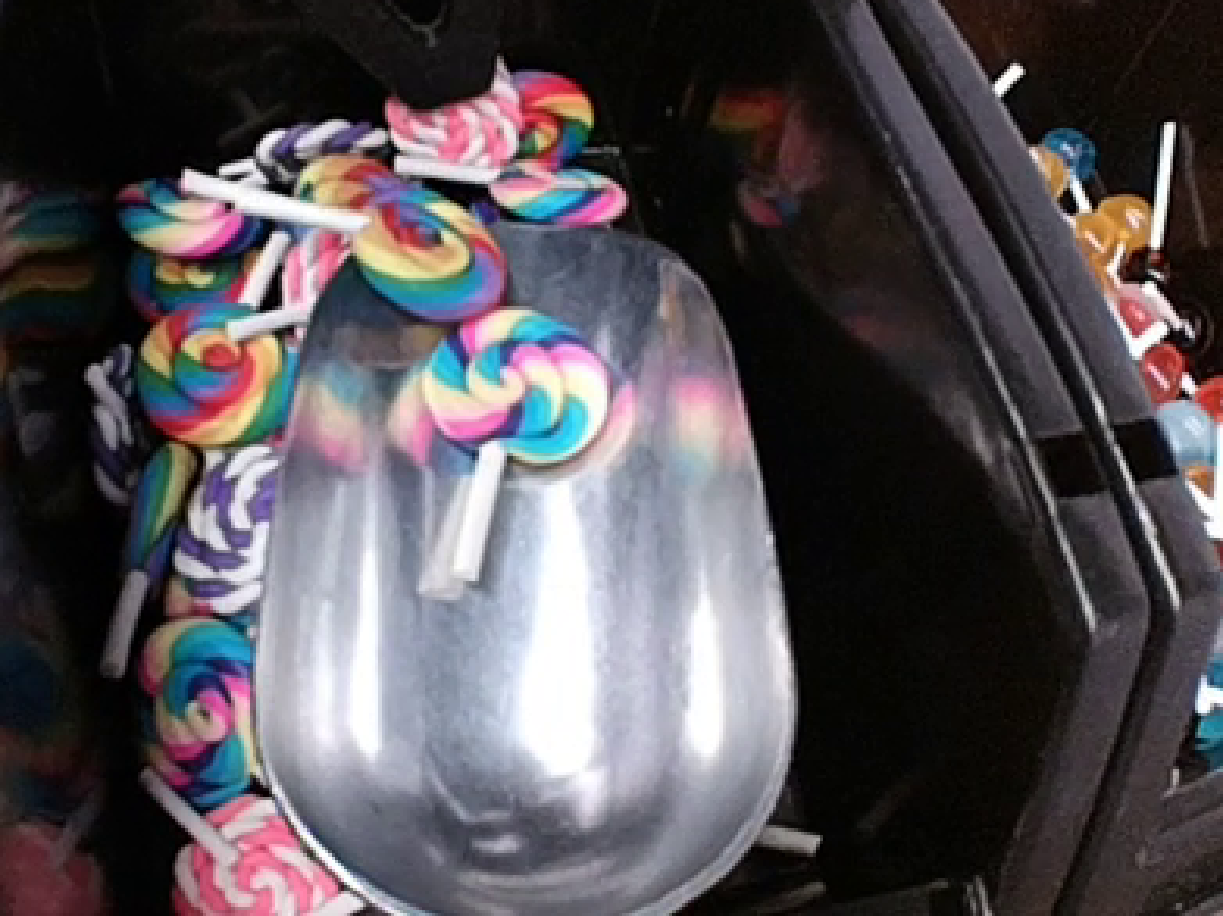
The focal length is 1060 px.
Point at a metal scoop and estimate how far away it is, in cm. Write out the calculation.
Position in the image: (533, 758)
Edge pixels: (260, 743), (789, 662)
Apparent size = √((789 - 260)² + (743 - 662)²) = 535 px
Actual size ≈ 5.6 cm
Distance = focal length × actual size / apparent size = 1060 × 5.6 / 535 = 11.1 cm
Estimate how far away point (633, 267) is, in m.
0.149
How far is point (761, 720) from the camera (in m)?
0.107
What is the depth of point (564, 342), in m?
0.140
